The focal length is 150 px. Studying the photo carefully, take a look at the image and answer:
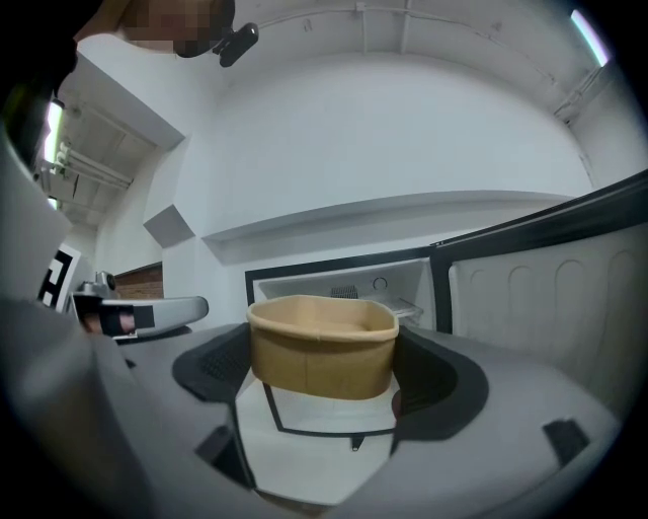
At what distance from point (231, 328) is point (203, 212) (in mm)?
957

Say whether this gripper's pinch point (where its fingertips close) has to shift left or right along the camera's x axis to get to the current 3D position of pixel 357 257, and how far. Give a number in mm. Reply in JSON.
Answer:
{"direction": "right", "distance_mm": 73}

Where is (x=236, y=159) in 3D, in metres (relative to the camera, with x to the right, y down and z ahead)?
(-0.502, -0.551, 0.716)

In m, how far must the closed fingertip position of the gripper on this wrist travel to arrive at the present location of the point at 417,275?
0.299

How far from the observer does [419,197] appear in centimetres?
58.8

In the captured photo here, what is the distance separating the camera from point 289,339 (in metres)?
0.068

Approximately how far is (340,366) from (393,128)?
0.935 meters

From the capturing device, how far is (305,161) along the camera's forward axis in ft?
2.100

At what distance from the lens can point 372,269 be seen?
0.297 metres

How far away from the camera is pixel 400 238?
70.9cm

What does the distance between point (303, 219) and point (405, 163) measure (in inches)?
21.09

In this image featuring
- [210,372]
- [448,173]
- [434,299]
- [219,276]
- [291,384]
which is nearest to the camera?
[210,372]

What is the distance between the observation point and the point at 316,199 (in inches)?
24.17

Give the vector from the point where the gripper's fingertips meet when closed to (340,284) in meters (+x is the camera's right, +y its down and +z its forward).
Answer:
(0.060, 0.039, 0.391)

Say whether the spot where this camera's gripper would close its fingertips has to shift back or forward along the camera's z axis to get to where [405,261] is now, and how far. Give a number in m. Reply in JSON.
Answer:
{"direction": "forward", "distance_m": 0.177}

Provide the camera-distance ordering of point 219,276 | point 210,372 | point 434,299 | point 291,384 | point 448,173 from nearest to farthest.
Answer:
point 210,372, point 291,384, point 434,299, point 448,173, point 219,276

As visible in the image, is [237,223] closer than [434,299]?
No

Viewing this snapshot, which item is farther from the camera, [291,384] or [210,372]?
[291,384]

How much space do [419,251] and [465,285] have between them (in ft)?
0.378

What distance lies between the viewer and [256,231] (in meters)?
0.772

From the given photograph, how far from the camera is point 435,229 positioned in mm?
685

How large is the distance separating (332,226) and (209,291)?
75.1 centimetres

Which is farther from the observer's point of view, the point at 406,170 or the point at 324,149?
the point at 324,149

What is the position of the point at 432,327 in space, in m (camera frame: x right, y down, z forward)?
(0.213, 0.141, 0.248)

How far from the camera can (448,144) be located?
0.545 metres

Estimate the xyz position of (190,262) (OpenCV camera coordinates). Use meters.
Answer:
(-0.701, 0.030, 0.652)

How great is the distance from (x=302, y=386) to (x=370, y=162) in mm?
743
